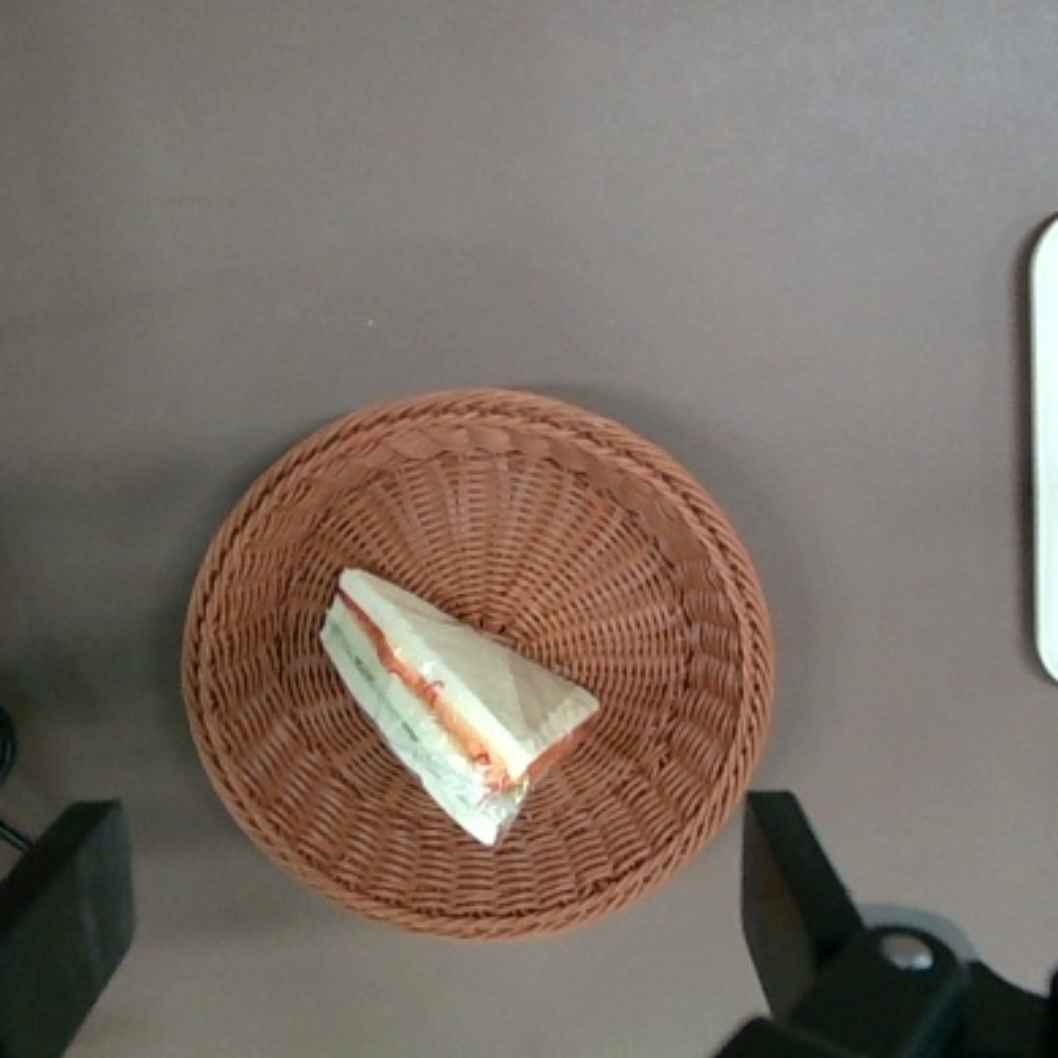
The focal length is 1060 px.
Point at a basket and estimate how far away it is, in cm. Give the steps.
Location: (630, 533)
Edges: (183, 665), (771, 665)
Size in the image = 771 - 183 = 588 px
Real size: about 29.0 cm
Depth = focal length * real size / size in the image = 1060 * 29.0 / 588 = 52.3 cm
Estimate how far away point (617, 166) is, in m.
0.521
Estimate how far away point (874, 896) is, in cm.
61.4
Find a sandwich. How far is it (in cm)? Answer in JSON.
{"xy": [451, 706], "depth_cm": 47.6}
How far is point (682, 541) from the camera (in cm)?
52.3
